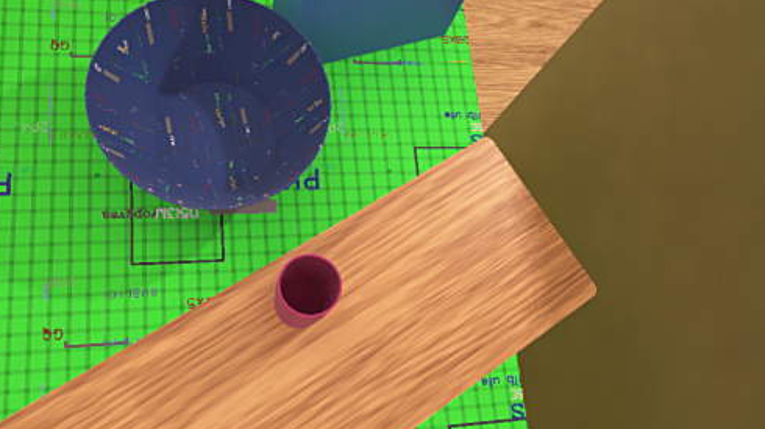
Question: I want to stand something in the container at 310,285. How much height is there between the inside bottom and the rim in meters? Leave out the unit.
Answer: 0.09

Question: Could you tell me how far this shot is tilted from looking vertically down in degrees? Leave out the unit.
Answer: 24

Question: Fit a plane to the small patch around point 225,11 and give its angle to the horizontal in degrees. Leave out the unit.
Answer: 68

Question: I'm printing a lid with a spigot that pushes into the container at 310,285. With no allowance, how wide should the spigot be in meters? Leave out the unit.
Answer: 0.05

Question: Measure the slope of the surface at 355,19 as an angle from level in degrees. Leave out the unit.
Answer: 90

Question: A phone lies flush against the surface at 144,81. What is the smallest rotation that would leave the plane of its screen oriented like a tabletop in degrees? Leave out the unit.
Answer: 55

